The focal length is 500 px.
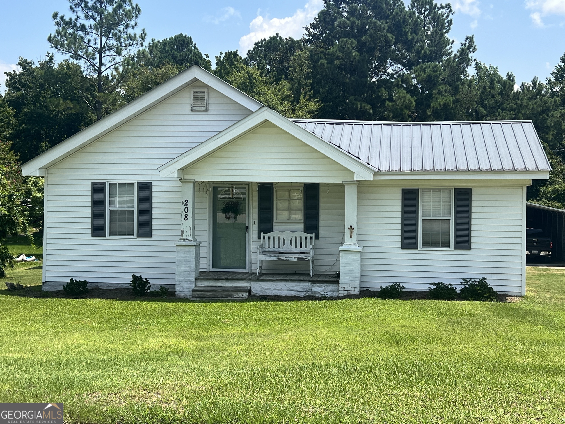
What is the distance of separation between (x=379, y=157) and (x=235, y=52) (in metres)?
34.1

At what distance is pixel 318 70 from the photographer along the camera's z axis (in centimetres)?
3534

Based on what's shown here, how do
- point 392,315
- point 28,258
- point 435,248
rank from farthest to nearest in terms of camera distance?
point 28,258 > point 435,248 > point 392,315

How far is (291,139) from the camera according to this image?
36.1ft

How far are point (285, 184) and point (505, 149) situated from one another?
5.14 metres

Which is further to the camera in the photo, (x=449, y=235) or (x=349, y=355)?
(x=449, y=235)

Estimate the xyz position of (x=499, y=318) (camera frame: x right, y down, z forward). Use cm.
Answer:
(374, 183, 866)

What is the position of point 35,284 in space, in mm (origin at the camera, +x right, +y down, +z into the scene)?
(-6913, 2016, 14094)

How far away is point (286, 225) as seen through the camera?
12.3 meters

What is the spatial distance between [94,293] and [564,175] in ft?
91.5

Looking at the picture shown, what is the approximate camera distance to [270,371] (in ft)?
18.7

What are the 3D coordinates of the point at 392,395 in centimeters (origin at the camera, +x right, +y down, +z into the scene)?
(109, 181, 496)

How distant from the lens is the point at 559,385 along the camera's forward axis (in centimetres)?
532

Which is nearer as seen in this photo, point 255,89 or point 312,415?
point 312,415

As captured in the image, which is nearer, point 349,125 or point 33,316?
point 33,316

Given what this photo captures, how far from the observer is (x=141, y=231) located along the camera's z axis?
1243 centimetres

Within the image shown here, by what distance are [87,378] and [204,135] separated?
797cm

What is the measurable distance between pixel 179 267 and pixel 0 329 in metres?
3.94

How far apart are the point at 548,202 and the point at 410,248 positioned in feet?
63.5

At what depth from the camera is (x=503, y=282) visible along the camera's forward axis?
1131cm

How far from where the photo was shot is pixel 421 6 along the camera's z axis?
131 ft

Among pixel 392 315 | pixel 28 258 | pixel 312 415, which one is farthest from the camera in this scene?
pixel 28 258

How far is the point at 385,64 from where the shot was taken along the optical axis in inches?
1470
